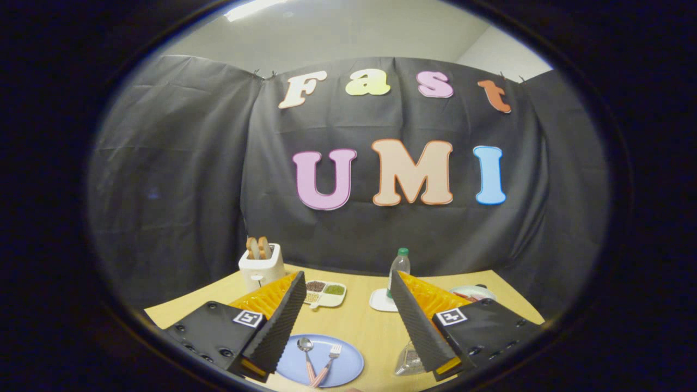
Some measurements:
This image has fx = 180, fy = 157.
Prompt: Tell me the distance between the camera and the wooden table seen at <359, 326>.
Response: 15.0 inches

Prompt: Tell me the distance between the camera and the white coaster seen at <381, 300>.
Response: 20.2 inches

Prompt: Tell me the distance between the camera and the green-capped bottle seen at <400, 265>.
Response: 18.8 inches

